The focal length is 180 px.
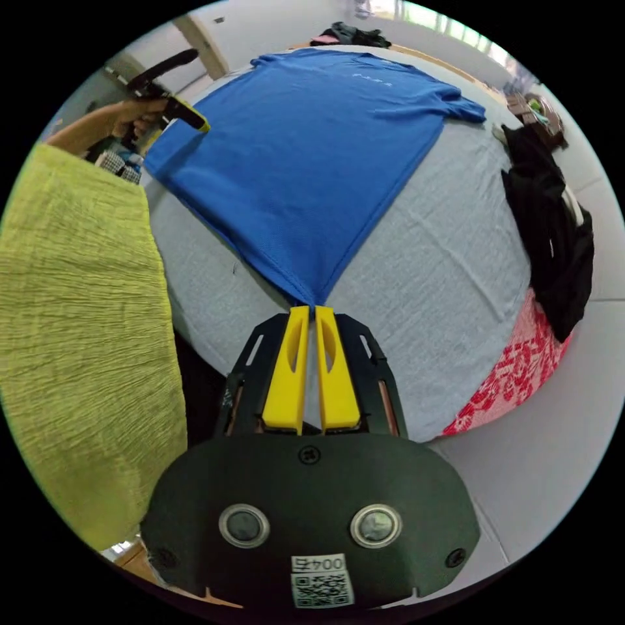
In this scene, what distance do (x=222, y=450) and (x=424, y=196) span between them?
0.946ft

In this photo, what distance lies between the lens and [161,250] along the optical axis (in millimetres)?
221

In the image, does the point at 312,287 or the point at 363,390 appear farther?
the point at 312,287

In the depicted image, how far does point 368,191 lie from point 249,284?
0.588 ft

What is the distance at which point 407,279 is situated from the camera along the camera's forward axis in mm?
181

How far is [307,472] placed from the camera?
0.130 feet

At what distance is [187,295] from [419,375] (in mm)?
313

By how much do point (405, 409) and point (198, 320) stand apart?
286mm

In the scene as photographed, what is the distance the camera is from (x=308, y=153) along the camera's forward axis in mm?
189

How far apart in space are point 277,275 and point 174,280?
168 mm

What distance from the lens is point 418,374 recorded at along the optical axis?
0.18 metres

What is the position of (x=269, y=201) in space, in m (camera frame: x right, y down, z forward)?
(-0.055, -0.144, 0.196)

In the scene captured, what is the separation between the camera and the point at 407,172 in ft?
0.56

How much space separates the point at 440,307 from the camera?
0.18 meters

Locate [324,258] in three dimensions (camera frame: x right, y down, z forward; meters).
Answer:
(0.012, -0.063, 0.189)

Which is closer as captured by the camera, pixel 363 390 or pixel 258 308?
pixel 363 390

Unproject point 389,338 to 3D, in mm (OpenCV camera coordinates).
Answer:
(83, 23, 185)

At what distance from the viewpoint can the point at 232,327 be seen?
0.21m

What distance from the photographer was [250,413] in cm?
6.1

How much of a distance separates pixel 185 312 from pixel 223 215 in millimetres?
143
